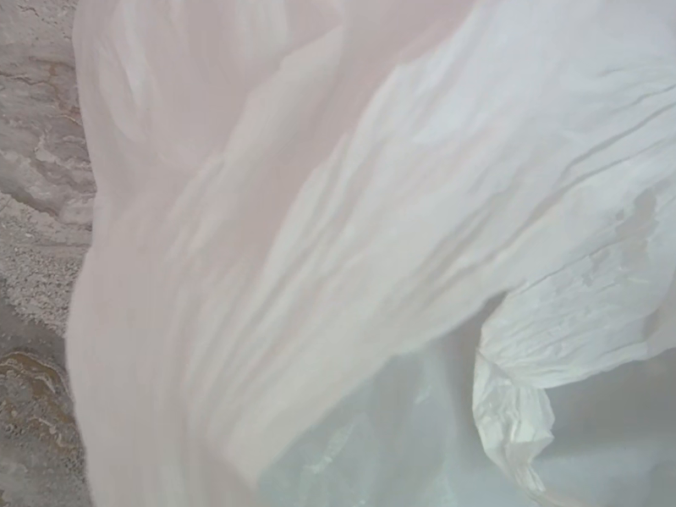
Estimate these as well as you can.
What's the camera depth reading for the surface at column 19, row 235 in mm? Answer in a sentence.
The z-distance from the camera to the surface at column 19, row 235 is 285 millimetres.
Estimate depth: the surface at column 16, row 36. I need it in mm. Answer in a sentence.
From the viewpoint of this photo, the surface at column 16, row 36 is 335 millimetres away.
Could you estimate how far the surface at column 5, row 380 is from the camera in mm? Answer in a sentence.
The distance between the lens and the surface at column 5, row 380 is 256 millimetres.
does the surface at column 65, row 265 exceed 400 millimetres in distance from the camera
No
From where this photo was taken, how far away is the surface at column 60, row 329 in mm? Answer in a sentence.
In camera coordinates, the surface at column 60, row 329 has a depth of 269 millimetres.
Compute the norm of the vector from the surface at column 19, row 235 to the surface at column 60, row 329. I need it in mm. Answer in a sentence.
The actual distance between the surface at column 19, row 235 and the surface at column 60, row 329 is close to 57 millimetres.
The surface at column 65, row 265 and the surface at column 5, row 380: distance in mm? Answer in a sentence.
The distance of the surface at column 65, row 265 from the surface at column 5, row 380 is about 59 millimetres.
